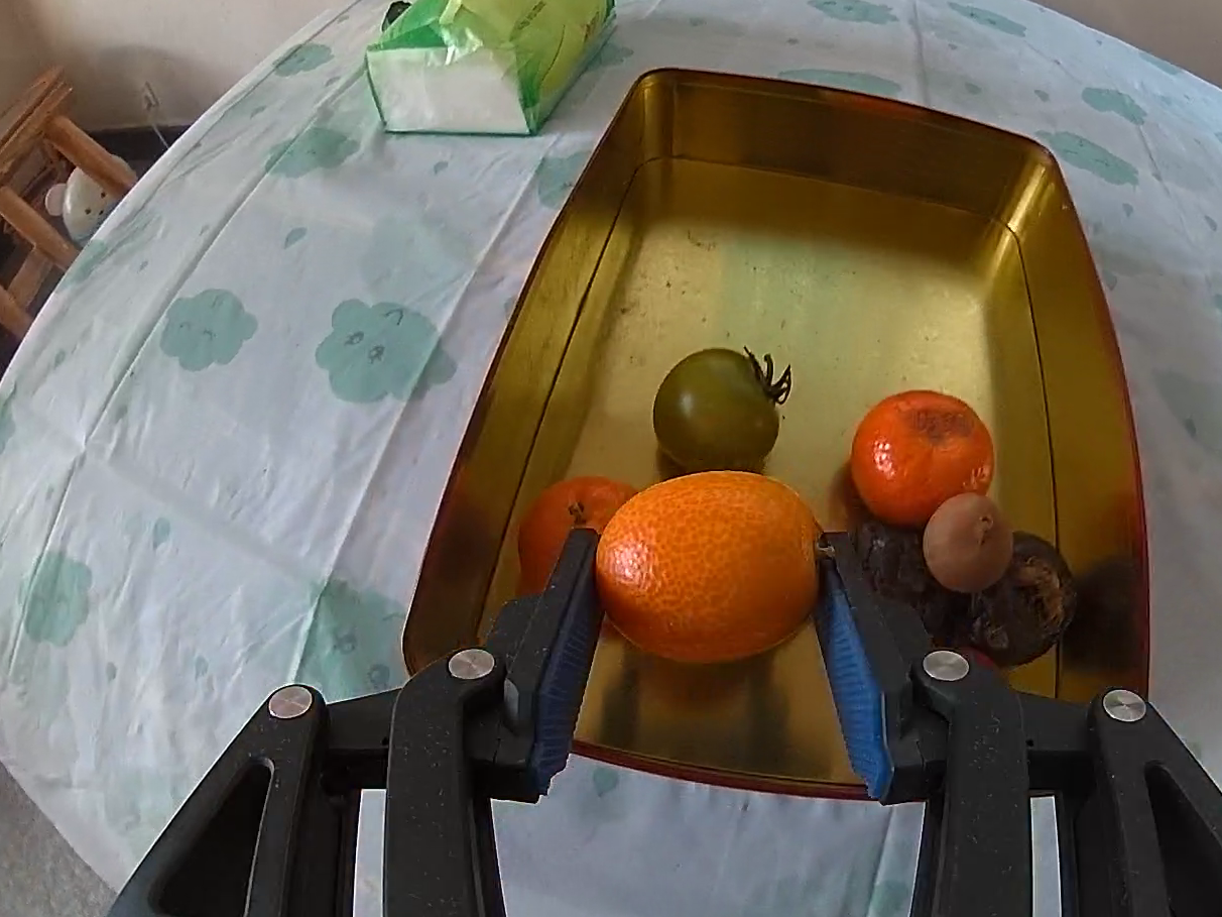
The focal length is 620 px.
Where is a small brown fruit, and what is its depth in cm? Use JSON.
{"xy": [968, 555], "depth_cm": 13.9}
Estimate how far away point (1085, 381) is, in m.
0.178
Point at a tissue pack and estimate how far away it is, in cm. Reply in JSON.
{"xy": [492, 39], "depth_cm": 24.4}
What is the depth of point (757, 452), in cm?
17.6
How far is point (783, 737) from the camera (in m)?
0.150
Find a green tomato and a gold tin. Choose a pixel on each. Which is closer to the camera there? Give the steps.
Green tomato: pixel (716, 408), depth ≈ 17.0 cm
Gold tin: pixel (1026, 176), depth ≈ 22.8 cm
Compare the depths: 17.0 < 22.8
Answer: green tomato
